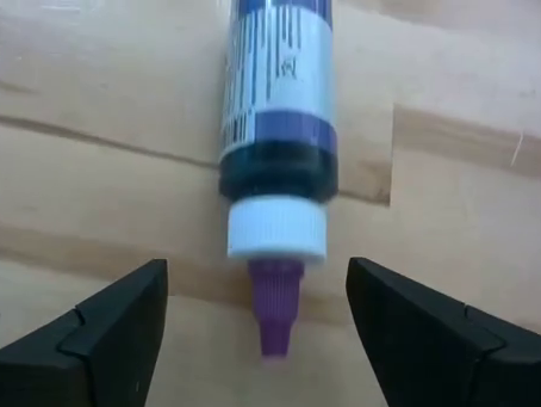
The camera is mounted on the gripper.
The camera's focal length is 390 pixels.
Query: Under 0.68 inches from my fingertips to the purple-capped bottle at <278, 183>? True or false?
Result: False
